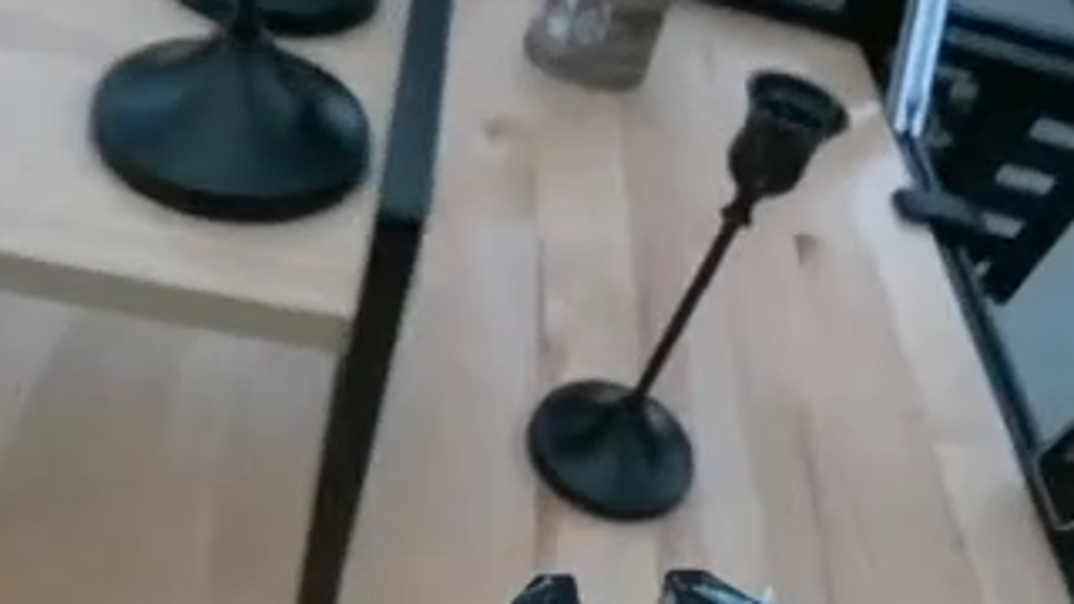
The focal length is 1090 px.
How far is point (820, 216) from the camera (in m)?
0.60
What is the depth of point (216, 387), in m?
0.41
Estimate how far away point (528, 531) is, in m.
0.40
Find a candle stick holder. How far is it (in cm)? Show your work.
Position in the image: (612, 454)
Edge pixels: (583, 509), (798, 79)
Size in pixels = √((798 - 583)² + (509 - 79)²) = 481 px
True size ≈ 17.1 cm
Distance = focal length · true size / size in pixels = 1090 · 17.1 / 481 = 38.8 cm
